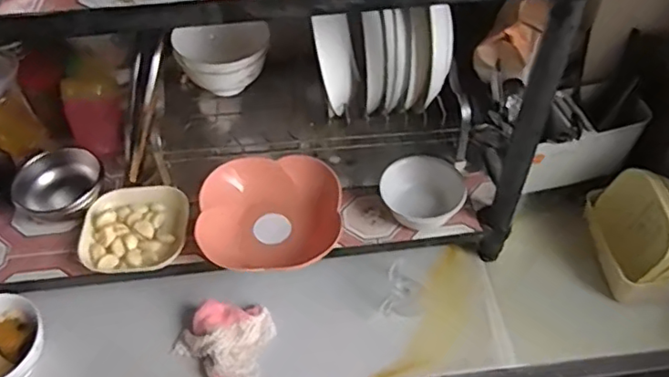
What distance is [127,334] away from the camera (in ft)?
2.64

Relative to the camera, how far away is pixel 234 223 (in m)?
0.79

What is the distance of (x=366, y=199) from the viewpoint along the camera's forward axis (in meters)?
0.83

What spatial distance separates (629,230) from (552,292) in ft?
0.52

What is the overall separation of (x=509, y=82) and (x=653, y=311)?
35.6cm

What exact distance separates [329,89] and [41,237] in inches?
17.28

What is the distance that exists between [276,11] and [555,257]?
0.61 metres

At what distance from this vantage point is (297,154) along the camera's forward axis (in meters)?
0.82

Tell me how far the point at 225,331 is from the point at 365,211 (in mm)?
246

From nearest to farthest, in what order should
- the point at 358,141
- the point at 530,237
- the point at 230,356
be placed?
the point at 230,356, the point at 358,141, the point at 530,237

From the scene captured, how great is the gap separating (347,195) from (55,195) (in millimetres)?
419

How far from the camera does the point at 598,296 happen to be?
83.7 cm

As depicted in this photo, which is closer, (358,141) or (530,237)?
(358,141)

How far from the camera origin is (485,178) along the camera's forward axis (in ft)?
2.82

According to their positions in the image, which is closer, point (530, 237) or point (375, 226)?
point (375, 226)

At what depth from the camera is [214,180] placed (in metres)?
0.79

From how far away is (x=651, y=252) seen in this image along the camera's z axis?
0.75 metres

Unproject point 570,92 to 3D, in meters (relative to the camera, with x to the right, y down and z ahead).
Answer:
(0.334, -0.136, 0.852)

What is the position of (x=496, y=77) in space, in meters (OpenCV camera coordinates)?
(0.213, -0.147, 0.790)

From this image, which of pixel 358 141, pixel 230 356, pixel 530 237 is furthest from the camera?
pixel 530 237

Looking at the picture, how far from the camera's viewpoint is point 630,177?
0.80 meters

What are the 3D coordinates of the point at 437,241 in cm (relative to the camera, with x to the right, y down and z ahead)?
(13.9, 7.1, 80.5)

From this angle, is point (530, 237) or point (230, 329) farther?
point (530, 237)
